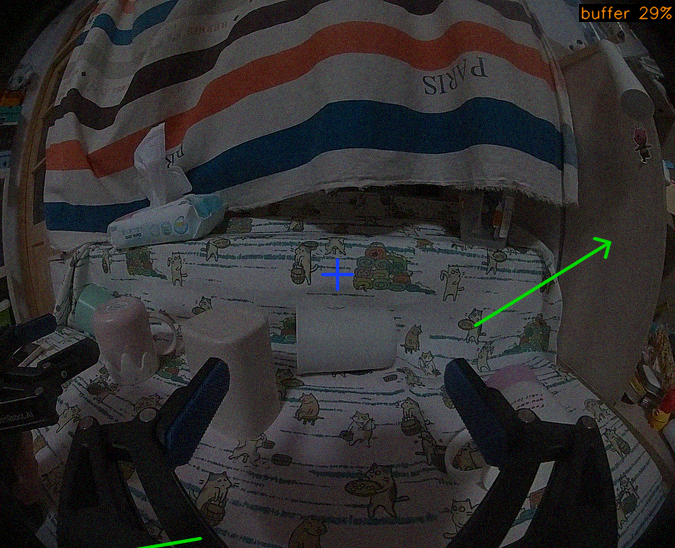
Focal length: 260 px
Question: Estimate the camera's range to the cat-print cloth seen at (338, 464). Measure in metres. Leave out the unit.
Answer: 0.170

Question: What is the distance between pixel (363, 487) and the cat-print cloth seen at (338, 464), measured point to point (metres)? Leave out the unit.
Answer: 0.031

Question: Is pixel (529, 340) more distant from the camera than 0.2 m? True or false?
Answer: true

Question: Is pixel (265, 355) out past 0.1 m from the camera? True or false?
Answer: true

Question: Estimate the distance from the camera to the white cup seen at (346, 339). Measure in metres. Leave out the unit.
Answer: 0.270

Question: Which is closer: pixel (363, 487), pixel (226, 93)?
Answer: pixel (363, 487)

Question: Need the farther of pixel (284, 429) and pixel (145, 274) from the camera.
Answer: pixel (145, 274)

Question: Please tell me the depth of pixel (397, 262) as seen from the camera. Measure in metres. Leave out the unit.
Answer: 0.323

